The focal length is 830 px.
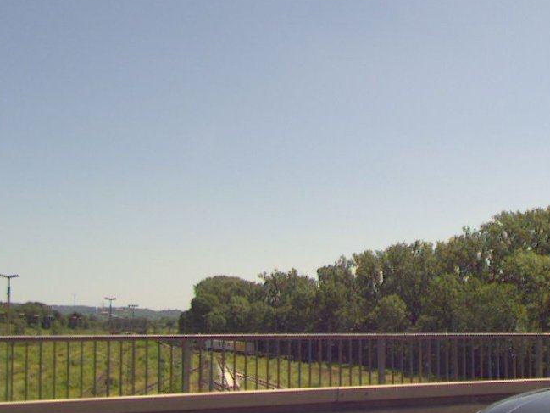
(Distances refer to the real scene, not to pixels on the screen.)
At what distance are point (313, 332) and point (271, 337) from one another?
0.55 meters

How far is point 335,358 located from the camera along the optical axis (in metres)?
10.1

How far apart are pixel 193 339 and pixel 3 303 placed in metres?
42.4

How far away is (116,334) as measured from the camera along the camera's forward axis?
9.07 meters

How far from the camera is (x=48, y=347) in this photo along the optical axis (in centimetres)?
873

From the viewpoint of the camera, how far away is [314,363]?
10.0m

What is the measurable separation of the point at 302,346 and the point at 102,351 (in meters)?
2.23

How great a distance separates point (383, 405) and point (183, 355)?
313cm

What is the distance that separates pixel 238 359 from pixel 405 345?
219 centimetres

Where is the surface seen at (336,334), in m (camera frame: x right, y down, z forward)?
(0.75, 1.50, 10.11)

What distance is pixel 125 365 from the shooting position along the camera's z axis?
29.3ft

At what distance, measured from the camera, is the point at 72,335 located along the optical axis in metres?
8.64

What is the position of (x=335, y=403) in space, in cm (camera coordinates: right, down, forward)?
(49, 152, 663)

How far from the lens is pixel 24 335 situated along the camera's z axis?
338 inches

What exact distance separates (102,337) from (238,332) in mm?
1504

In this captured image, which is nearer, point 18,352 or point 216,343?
point 18,352

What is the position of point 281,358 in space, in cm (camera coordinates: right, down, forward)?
(9, 168, 957)

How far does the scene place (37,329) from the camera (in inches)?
340

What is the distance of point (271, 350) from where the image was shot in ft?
31.7
